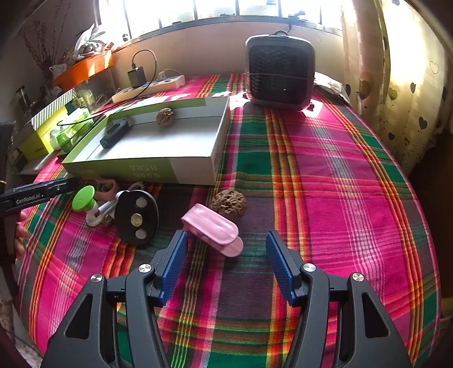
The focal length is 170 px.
Were the wrist camera rolled upside down about its lens axis, would the heater show up to the left or right of the pink clip? left
Trading the positions of the heater and the pink clip, which of them, the pink clip or the heater, moves to the left? the heater
Does reaching the walnut with the camera take a longer move than reaching the heater? no
Which of the walnut or the heater survives longer if the picture is cropped upward from its bottom? the heater
